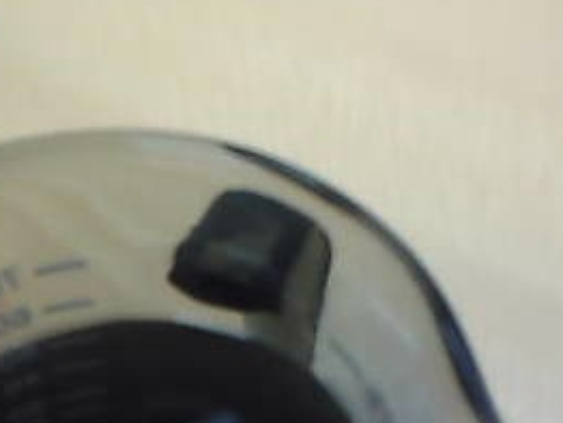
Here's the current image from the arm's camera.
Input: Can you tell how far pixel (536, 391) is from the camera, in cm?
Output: roughly 15.5 cm
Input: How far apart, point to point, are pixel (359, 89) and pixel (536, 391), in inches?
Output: roughly 3.0 in
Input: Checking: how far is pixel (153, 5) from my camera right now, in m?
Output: roughly 0.233 m
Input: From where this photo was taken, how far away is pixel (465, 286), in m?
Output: roughly 0.169 m
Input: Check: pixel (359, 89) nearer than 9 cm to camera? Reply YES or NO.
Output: NO
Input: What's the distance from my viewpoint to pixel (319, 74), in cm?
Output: roughly 21.1 cm
